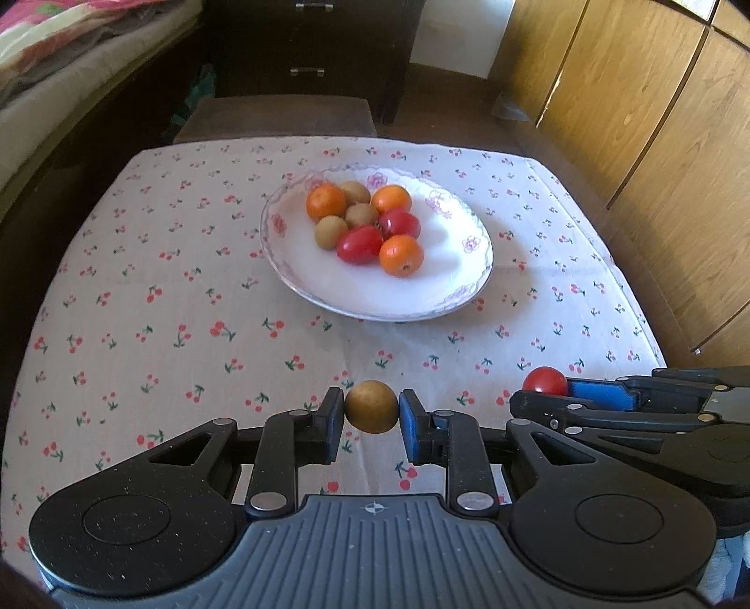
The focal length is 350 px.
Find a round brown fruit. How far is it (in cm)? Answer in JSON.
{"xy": [371, 404], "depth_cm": 14.6}
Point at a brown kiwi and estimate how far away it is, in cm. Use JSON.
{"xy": [360, 214], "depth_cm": 27.9}
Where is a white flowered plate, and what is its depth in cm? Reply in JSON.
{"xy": [454, 237], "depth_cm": 30.1}
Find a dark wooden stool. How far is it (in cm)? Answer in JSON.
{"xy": [253, 115], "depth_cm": 42.1}
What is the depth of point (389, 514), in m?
0.058
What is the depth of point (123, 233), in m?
0.260
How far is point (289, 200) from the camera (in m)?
0.280
